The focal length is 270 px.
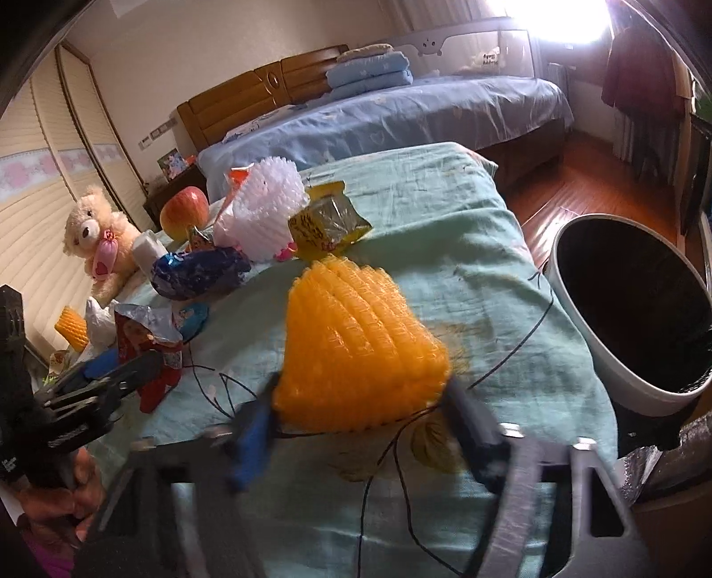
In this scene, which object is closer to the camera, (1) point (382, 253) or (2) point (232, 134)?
(1) point (382, 253)

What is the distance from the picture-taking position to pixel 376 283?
0.120m

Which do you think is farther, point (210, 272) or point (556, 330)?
point (210, 272)

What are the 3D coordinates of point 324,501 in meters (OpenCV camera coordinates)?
(-0.017, 0.088, 0.100)

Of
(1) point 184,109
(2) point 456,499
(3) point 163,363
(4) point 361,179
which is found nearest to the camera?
(2) point 456,499

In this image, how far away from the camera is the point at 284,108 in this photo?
1.759 meters

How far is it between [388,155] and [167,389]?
0.386 meters

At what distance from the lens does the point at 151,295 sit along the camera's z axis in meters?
0.300

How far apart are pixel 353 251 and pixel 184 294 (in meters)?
0.163

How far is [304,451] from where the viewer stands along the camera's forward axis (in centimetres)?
11.9

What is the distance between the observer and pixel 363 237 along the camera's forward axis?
203 mm

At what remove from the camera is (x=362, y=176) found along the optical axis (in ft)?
1.051

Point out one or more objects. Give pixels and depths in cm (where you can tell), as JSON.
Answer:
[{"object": "orange foam net", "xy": [360, 341]}, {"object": "wood floor", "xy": [575, 186], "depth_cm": 99.4}, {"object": "bin", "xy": [632, 311]}]

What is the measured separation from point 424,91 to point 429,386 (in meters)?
0.866

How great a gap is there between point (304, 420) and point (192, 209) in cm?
40.4

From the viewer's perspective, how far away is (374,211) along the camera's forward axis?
0.252 m

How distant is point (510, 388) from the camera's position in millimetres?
108

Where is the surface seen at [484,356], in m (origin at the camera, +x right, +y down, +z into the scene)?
(0.060, 0.025, 0.123)
